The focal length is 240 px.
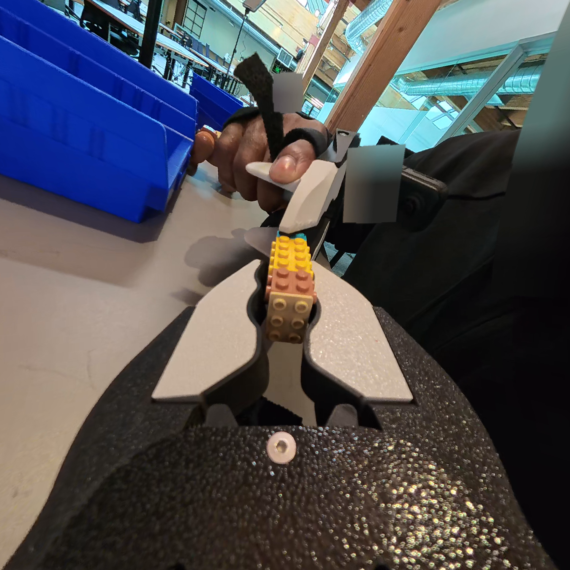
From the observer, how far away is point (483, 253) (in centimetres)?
21.2

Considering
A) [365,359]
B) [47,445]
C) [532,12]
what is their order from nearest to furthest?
1. [365,359]
2. [47,445]
3. [532,12]

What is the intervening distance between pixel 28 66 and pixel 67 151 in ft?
0.167

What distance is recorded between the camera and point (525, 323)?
172 millimetres

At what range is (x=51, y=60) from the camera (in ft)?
0.944

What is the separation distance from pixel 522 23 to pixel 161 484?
378.3cm

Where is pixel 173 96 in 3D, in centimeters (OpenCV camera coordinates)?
(-15.4, -26.0, 33.0)

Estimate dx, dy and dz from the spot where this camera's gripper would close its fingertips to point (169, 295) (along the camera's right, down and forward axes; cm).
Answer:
(-9.7, 2.0, 6.0)

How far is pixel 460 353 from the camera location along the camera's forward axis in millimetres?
193

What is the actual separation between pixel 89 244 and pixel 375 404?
0.779ft

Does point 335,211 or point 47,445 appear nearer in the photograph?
point 47,445

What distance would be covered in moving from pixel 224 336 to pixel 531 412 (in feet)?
0.678

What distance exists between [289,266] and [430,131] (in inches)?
196.22

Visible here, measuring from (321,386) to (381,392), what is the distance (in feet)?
0.053

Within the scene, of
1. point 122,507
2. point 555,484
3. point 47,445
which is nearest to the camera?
point 122,507

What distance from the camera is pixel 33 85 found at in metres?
0.160

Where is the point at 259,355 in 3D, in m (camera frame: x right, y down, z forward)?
(-0.008, 0.021, 0.073)

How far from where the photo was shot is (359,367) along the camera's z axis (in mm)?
70

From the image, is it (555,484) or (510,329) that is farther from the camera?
(510,329)

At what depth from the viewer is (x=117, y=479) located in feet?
0.145

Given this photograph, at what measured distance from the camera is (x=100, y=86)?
0.309 metres

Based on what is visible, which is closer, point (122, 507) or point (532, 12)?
point (122, 507)

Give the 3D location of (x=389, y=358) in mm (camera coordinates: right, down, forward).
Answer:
(32, 22, 73)

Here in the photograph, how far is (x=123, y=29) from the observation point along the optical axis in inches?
117.59

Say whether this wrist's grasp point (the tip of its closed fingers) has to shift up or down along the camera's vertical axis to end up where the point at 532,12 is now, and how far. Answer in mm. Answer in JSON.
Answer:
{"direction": "up", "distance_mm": 2327}

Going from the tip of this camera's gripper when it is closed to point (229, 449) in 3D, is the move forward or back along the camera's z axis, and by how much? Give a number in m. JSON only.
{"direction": "back", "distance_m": 0.094}

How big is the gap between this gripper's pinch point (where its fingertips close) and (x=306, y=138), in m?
0.087
